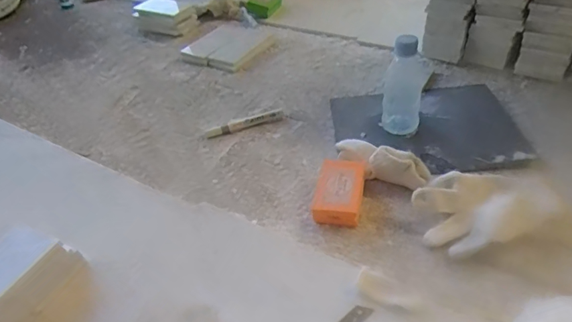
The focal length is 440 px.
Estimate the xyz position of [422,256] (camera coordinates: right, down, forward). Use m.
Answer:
(0.164, 0.115, 0.529)

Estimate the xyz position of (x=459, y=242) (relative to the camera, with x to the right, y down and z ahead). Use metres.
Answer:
(0.207, 0.097, 0.526)

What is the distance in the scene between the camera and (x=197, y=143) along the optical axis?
0.758 m

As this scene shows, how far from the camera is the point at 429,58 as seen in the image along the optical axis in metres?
0.853

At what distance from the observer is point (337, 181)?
595 millimetres

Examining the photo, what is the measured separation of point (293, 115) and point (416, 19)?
17.77 inches

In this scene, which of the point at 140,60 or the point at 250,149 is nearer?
the point at 250,149

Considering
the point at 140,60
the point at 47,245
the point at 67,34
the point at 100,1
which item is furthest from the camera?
the point at 100,1

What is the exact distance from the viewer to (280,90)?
0.861 m

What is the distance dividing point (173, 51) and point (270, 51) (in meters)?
0.240

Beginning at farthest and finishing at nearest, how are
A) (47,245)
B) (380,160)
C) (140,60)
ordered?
(140,60)
(380,160)
(47,245)

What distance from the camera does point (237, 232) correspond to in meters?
0.583

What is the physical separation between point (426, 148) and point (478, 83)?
0.228 m

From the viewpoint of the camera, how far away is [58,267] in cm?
50.7

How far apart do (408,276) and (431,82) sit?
42.8cm

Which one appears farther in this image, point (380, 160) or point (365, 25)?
point (365, 25)

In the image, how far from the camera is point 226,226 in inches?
23.31

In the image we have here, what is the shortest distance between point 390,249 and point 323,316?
126 millimetres

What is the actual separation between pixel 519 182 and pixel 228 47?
0.663 metres

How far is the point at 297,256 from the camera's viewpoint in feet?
1.788

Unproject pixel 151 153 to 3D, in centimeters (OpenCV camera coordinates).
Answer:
(-23.0, -1.3, 75.0)

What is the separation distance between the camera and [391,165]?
0.597m
